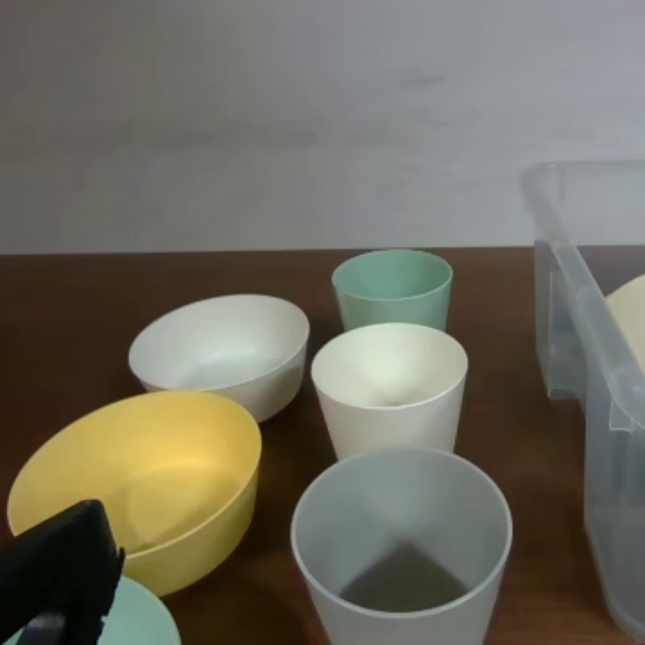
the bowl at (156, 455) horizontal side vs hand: Left
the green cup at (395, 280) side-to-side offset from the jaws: Left 0.4cm
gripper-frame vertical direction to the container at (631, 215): Down
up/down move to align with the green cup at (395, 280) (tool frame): Down 8.1cm
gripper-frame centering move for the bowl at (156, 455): Left 14.4cm and down 14.9cm
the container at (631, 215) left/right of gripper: Right
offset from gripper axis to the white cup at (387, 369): Left 0.7cm and down 9.7cm
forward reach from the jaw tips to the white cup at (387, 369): 21.5cm
